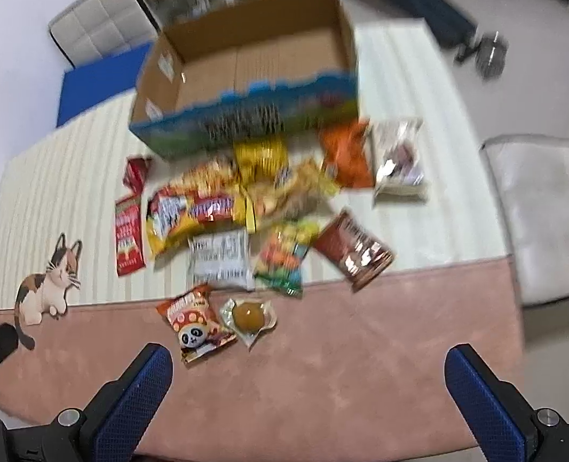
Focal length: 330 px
What's the distance between the long red packet at [128, 237] and the panda packet at [197, 329]? (in centimeters) Roughly is fine. Answer: Just about 21 cm.
Work out how far the panda packet at [197, 329] is from the camera's viewpoint. (in centimeters) Roughly is fine. Answer: Approximately 42 cm.
Depth reading at the long red packet at [128, 237]? (in centimeters) Roughly is fine. Answer: I'd say 52 cm.
What depth would a depth sensor at the camera report for the surface at [158, 170]? (in centimeters) Roughly is fine. Answer: About 55 cm from the camera.
distance from camera to the big yellow chip bag at [193, 212]? (in centimeters) Roughly is fine. Answer: Maybe 47 cm.
Along the viewing direction, how far away is the empty open cardboard box at [246, 66]? (in centimeters) Roughly is fine. Answer: That's 57 cm.
